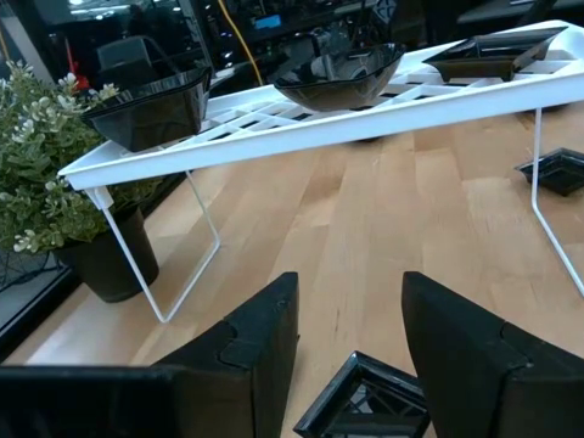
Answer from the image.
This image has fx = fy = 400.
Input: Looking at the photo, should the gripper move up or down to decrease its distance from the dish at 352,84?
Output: up
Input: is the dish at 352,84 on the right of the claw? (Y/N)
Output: Y
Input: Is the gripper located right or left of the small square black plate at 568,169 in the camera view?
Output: left
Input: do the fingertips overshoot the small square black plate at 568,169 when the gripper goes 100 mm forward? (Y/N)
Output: N
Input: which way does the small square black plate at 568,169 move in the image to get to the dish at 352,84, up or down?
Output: up
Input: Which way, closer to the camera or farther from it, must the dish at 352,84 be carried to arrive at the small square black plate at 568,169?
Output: farther
